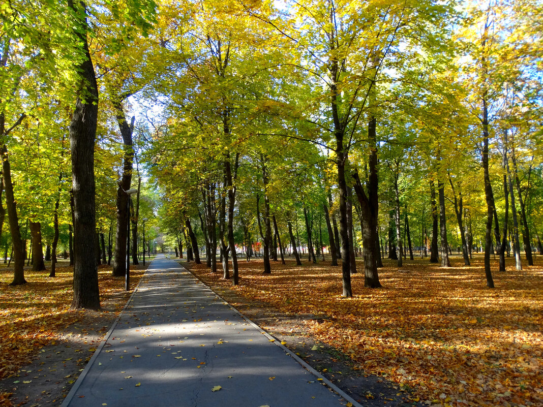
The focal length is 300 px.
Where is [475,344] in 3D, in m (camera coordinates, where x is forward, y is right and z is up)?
(5.43, 3.73, -2.59)

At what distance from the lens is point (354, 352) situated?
5199 millimetres

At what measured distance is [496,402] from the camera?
352cm

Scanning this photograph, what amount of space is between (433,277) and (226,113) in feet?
43.2

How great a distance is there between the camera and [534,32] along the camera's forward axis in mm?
8180

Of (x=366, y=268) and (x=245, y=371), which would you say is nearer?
(x=245, y=371)

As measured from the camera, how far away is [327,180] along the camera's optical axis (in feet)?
40.2

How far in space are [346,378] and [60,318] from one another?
7530mm

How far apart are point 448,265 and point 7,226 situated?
42.6 metres

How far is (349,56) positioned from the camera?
27.8 ft

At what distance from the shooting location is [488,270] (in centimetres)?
1128

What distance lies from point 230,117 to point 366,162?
674 cm

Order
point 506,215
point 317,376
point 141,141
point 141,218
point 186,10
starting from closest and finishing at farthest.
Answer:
point 317,376 < point 186,10 < point 141,141 < point 506,215 < point 141,218

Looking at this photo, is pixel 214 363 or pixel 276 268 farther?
pixel 276 268

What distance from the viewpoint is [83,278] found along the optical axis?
28.4ft

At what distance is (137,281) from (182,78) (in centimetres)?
1185

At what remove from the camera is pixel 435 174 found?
12.7 m

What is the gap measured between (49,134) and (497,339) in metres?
17.9

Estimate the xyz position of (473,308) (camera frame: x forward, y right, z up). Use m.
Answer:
(8.34, 5.68, -2.94)

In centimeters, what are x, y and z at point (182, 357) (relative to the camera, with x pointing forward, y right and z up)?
(491, -147, -255)

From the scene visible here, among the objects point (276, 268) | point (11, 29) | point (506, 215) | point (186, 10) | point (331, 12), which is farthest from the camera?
point (276, 268)

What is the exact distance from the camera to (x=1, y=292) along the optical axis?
1258 cm

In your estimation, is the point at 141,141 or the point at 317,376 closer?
the point at 317,376
